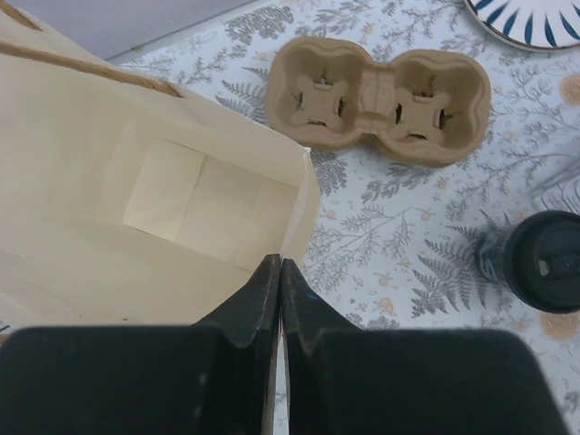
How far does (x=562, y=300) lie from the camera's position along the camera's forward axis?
0.304 m

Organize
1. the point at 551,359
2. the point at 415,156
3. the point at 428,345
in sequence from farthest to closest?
the point at 551,359
the point at 415,156
the point at 428,345

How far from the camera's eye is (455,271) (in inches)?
16.12

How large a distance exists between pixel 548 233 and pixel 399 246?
0.472ft

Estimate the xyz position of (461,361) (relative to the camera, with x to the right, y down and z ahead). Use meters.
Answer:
(0.015, 0.013, 0.031)

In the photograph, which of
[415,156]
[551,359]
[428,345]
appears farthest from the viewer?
[551,359]

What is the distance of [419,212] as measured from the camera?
0.414 metres

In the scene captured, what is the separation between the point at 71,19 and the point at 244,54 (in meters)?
0.183

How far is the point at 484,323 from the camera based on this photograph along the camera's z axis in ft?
1.332

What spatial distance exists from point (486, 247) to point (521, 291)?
0.068m

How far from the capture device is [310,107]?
15.57 inches

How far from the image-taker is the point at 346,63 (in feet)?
1.199

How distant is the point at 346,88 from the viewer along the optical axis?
0.388 meters

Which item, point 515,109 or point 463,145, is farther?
point 515,109

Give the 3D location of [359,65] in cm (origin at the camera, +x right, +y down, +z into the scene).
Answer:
(7.0, -15.2, 36.1)

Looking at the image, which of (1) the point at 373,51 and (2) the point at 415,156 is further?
(1) the point at 373,51

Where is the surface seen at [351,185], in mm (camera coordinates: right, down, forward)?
(71, -37, 416)

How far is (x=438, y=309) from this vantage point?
1.336ft

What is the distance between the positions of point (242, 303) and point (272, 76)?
0.314 metres

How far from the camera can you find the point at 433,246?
41.1 centimetres

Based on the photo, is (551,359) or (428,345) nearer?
(428,345)

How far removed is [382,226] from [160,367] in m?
0.400

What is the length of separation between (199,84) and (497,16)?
355 mm
